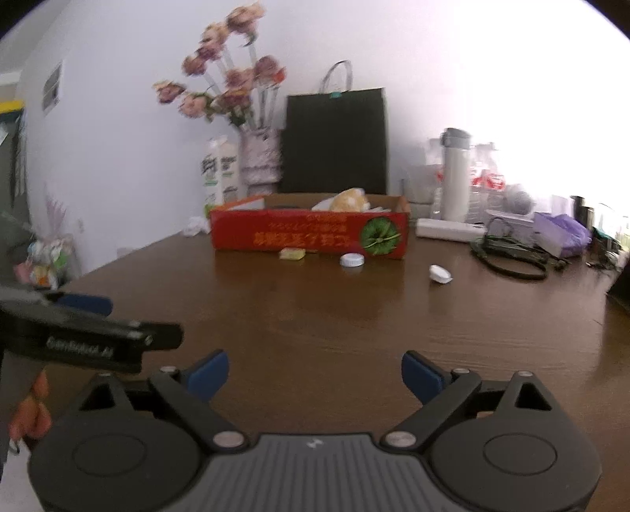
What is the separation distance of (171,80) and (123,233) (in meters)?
0.729

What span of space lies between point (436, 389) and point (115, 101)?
149.7cm

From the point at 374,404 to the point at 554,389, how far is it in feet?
0.486

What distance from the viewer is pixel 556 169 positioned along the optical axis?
548 millimetres

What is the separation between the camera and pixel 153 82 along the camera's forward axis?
0.814 meters

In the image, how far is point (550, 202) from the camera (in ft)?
1.932

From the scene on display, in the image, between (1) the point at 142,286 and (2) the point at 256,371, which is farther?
(1) the point at 142,286

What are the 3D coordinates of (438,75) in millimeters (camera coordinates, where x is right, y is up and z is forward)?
(316, 539, 569)

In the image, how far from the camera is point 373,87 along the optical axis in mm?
641

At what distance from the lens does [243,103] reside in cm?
59.4

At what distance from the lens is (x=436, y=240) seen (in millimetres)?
529

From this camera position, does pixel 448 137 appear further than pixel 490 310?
Yes

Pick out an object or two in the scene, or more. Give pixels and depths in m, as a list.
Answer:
- small yellow packet (292, 254): 0.435 m
- white bottle cap (352, 260): 0.403 m
- red cardboard box (309, 234): 0.441 m

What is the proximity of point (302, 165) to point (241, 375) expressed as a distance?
1.939ft

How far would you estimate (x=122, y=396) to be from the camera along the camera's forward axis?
0.065 m

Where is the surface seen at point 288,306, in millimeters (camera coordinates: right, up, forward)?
(-30, -24, 303)

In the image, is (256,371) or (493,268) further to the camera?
(493,268)

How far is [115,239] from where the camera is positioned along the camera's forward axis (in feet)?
3.872
